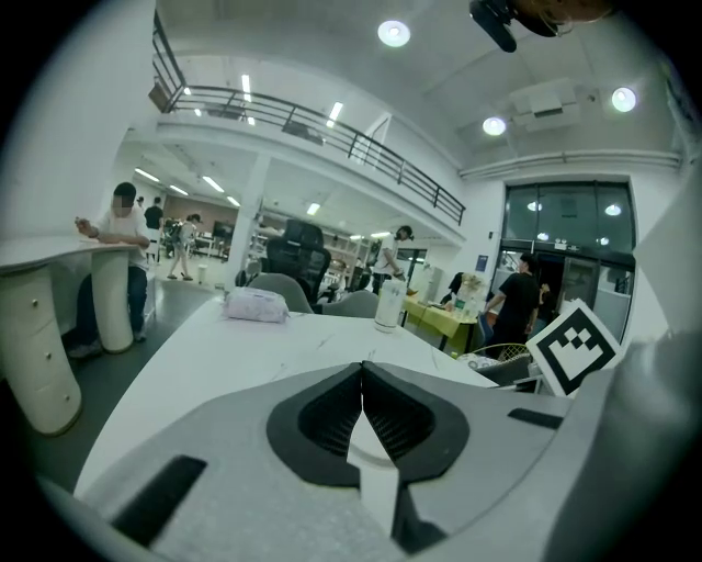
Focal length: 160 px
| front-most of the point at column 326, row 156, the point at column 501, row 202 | The point at column 326, row 156. |
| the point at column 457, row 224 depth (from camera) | 493 cm. |
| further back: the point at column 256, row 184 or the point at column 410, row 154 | The point at column 410, row 154. |
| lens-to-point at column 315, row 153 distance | 252 cm. |
